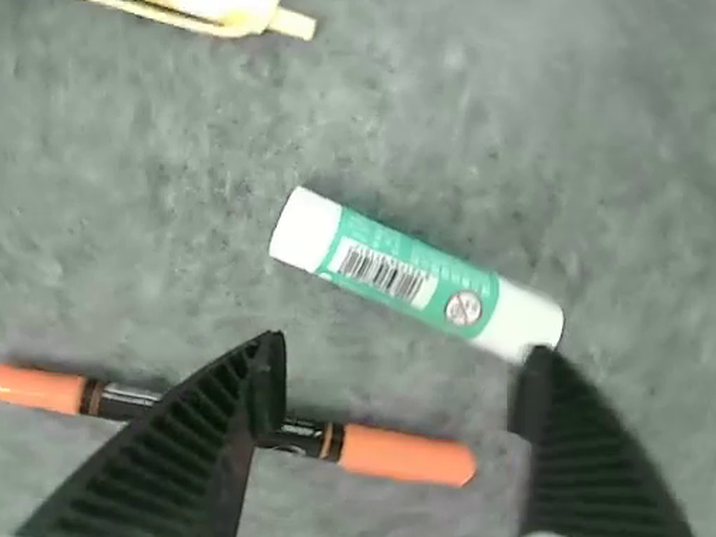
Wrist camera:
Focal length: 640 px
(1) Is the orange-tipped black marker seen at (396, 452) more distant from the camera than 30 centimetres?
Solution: No
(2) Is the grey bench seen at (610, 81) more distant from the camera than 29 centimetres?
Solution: No
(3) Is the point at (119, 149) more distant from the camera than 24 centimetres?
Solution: No
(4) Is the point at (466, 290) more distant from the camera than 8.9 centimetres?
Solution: Yes
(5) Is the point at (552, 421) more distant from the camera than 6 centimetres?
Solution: Yes
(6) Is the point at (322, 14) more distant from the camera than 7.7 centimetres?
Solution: Yes
